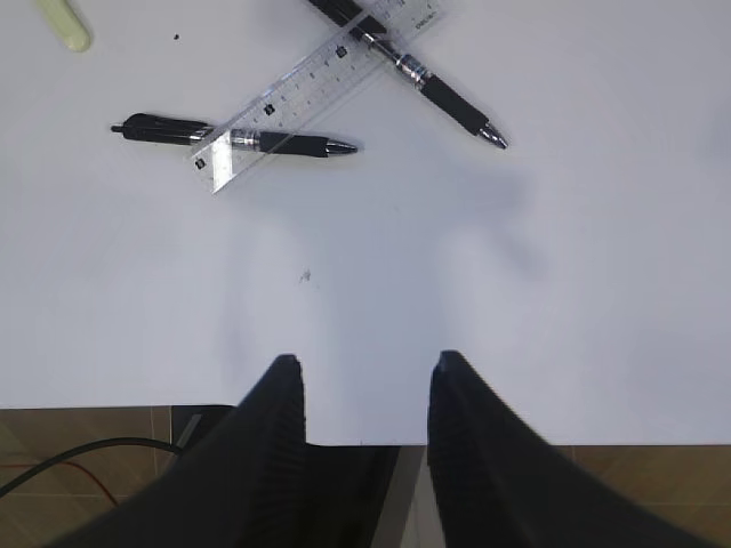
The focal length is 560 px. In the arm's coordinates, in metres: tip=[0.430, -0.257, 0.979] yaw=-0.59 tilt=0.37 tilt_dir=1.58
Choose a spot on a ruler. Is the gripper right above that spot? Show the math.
Ruler: at (340, 63)
Spot straight below the gripper: (430, 258)
Error right in the image ~ -0.048 m
Error up in the image ~ 0.105 m
Image right, in the arm's axes = (cos(yaw), sin(yaw)) = (cos(-0.59), sin(-0.59)) = (0.831, -0.556)
Image up, in the arm's axes = (-sin(yaw), cos(yaw)) = (0.556, 0.831)
Move = error right * image right + error up * image up = -0.048 * (0.831, -0.556) + 0.105 * (0.556, 0.831) = (0.018, 0.114) m
Goal = tip + move = (0.430, -0.257) + (0.018, 0.114) = (0.448, -0.143) m
Distance to move = sqrt(0.018**2 + 0.114**2) = 0.115 m
Lined up (within 0.02 m)? 0.115 >= 0.02, so no
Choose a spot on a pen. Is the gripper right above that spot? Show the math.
Pen: at (369, 31)
Spot straight below the gripper: (430, 258)
Error right in the image ~ -0.034 m
Error up in the image ~ 0.121 m
Image right, in the arm's axes = (cos(yaw), sin(yaw)) = (cos(-0.59), sin(-0.59)) = (0.831, -0.556)
Image up, in the arm's axes = (-sin(yaw), cos(yaw)) = (0.556, 0.831)
Move = error right * image right + error up * image up = -0.034 * (0.831, -0.556) + 0.121 * (0.556, 0.831) = (0.039, 0.119) m
Goal = tip + move = (0.430, -0.257) + (0.039, 0.119) = (0.469, -0.138) m
Distance to move = sqrt(0.039**2 + 0.119**2) = 0.125 m
Lined up (within 0.02 m)? 0.125 >= 0.02, so no
